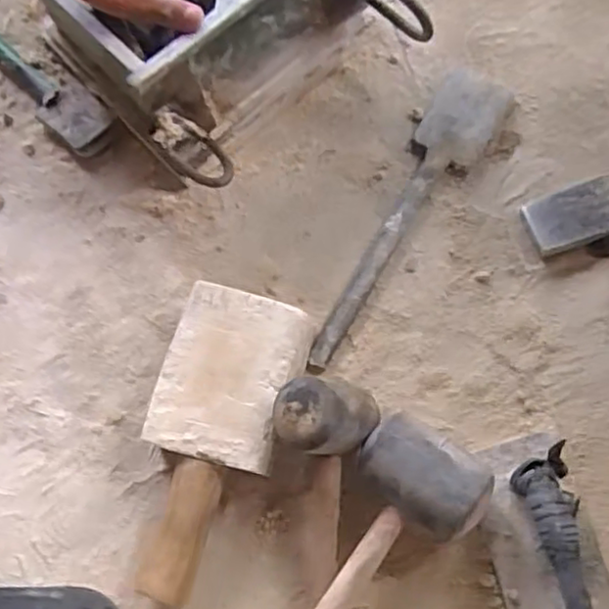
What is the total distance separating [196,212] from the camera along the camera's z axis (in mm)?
649

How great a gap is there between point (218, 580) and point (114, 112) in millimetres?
451

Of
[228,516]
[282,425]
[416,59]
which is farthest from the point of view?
[416,59]

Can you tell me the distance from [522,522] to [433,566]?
8.2cm

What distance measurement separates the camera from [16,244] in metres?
0.659

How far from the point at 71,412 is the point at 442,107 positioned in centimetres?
44.5

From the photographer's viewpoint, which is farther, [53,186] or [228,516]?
[53,186]

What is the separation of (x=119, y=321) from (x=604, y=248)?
445 mm

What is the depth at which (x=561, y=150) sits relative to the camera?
2.103 feet

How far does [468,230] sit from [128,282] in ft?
1.038

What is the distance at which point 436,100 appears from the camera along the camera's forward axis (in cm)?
66.6

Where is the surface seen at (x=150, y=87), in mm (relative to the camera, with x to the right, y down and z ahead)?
(-117, -166, 556)

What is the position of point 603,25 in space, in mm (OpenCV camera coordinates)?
(303, -278, 683)

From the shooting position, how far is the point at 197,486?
531 millimetres

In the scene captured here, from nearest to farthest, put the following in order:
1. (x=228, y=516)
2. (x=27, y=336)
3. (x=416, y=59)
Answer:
(x=228, y=516) < (x=27, y=336) < (x=416, y=59)

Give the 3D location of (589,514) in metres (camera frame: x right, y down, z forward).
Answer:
(0.237, 0.174, 0.524)

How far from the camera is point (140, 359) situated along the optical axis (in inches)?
24.31

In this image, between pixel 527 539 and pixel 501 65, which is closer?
pixel 527 539

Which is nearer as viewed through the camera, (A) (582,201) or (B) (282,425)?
(B) (282,425)

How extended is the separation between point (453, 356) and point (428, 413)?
5.6 cm

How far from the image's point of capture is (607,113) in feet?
2.126

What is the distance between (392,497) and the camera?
499 millimetres

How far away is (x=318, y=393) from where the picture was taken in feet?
1.603
